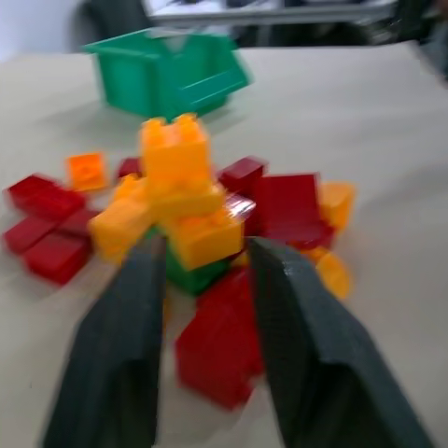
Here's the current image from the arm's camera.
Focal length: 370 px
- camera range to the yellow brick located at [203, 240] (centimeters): 18.0
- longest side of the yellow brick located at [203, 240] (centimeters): 3.7
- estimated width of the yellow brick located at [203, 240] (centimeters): 2.4
